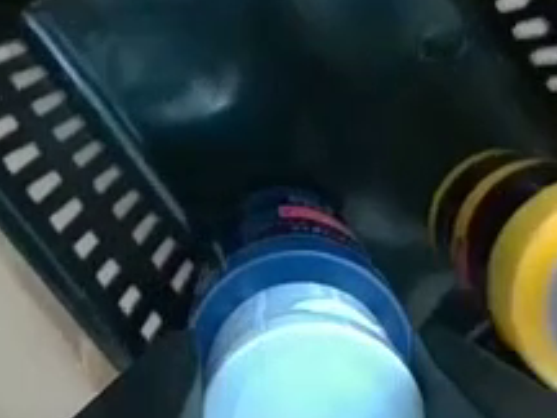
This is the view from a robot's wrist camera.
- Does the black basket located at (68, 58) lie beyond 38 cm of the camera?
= no
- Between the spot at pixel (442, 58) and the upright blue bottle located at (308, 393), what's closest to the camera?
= upright blue bottle located at (308, 393)
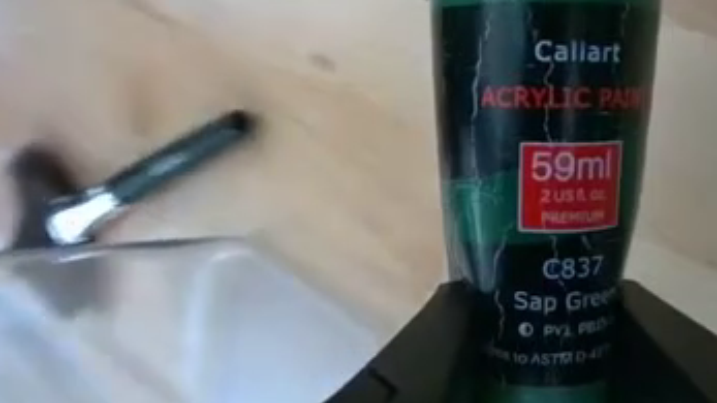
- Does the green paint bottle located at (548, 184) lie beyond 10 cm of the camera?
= no
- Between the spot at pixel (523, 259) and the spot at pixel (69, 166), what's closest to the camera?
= spot at pixel (523, 259)
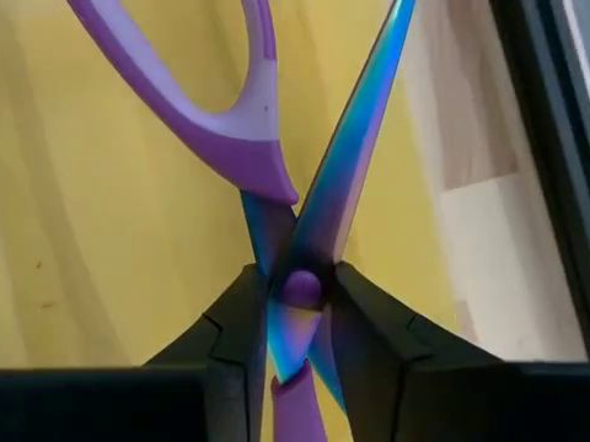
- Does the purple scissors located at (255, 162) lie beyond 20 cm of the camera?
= no
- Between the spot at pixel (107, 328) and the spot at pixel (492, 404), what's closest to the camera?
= spot at pixel (492, 404)
